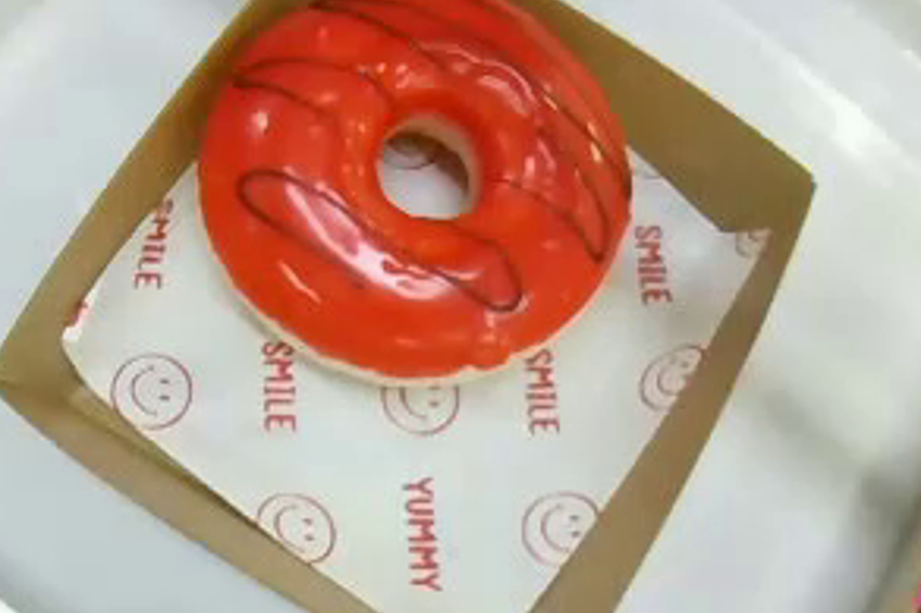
Operator: Between the red donut and the cardboard box located at column 746, row 187, which one is actually smaller?
Robot: red donut
Operator: Given the red donut, is the cardboard box located at column 746, row 187 left or right of it in the image?
Robot: right
Operator: As seen in the frame, should the cardboard box located at column 746, row 187 be carried up or down to reach the red donut?
Robot: down
